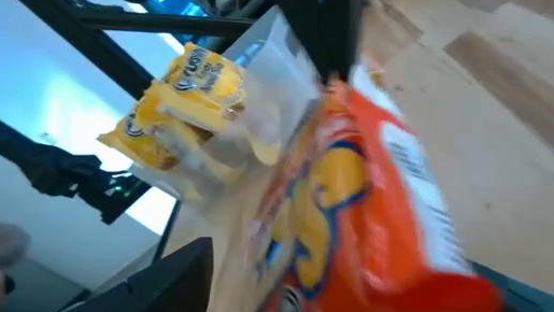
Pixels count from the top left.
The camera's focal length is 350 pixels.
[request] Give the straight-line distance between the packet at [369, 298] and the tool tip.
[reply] 4.8 cm
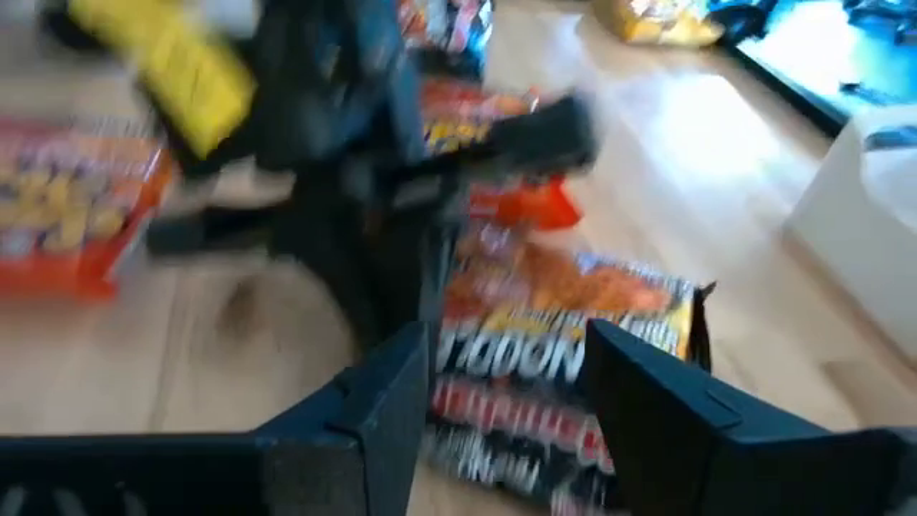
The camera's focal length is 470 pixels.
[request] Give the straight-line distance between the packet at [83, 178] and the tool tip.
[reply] 24.0 cm
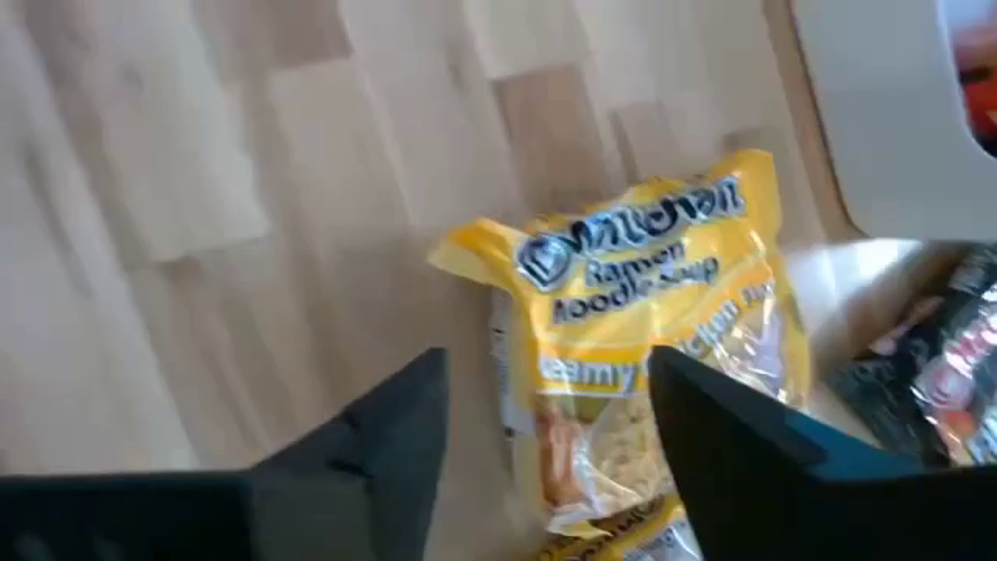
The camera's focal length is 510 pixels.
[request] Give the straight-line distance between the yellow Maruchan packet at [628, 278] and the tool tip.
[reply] 5.9 cm
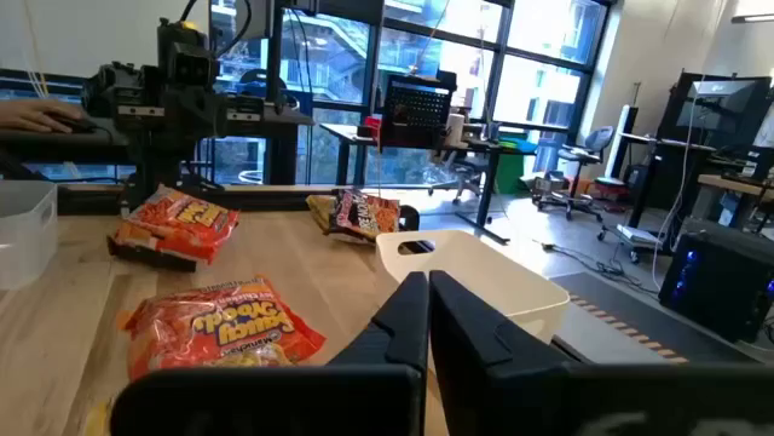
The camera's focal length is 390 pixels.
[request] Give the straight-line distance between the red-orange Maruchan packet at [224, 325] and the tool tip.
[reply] 28.7 cm
